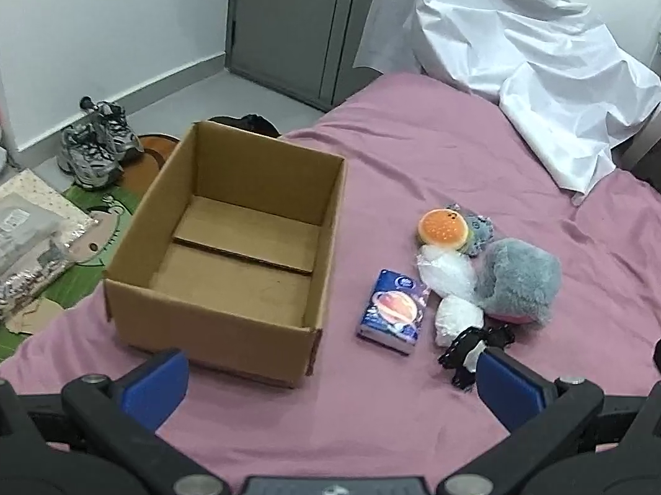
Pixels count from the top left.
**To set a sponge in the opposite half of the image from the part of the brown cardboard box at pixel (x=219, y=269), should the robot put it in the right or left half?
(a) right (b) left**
a

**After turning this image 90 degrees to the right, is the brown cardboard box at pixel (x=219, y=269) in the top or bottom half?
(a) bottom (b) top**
b

